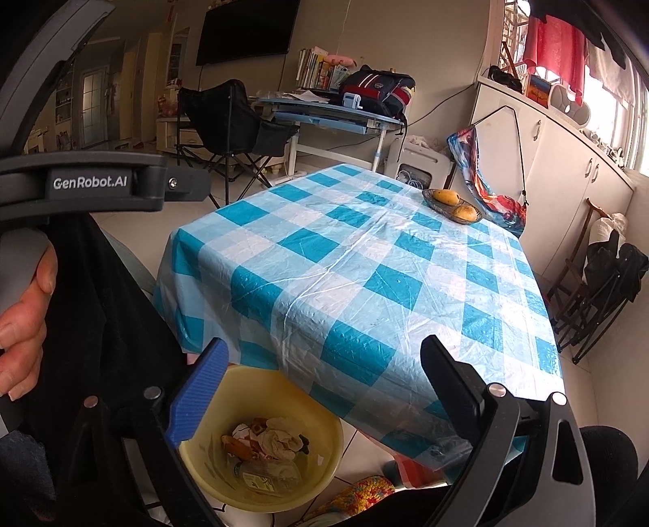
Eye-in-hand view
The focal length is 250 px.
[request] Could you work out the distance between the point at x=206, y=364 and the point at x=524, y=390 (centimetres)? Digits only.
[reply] 25.4
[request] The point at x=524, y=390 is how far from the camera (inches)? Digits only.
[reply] 6.2
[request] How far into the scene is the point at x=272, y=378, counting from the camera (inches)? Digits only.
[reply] 14.2
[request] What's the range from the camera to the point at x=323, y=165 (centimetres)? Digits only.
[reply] 168.8
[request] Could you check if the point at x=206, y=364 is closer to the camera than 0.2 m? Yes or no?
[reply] yes
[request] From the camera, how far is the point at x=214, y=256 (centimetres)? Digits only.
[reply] 24.1
